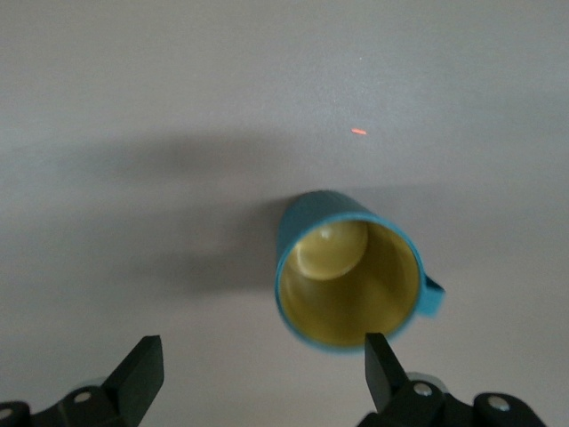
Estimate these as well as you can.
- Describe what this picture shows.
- A blue mug with a yellow inside is on a plain grey surface, with two black gripper fingers at the bottom edge and a small orange mark above the mug.
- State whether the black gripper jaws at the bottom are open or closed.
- The gripper jaws are open.
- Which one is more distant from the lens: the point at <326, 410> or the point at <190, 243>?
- The point at <326, 410>
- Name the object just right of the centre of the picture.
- A blue mug with a yellow inside
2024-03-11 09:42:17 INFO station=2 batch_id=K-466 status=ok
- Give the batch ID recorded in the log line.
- K-466
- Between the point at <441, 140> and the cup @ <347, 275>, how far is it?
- About 13.0 centimetres
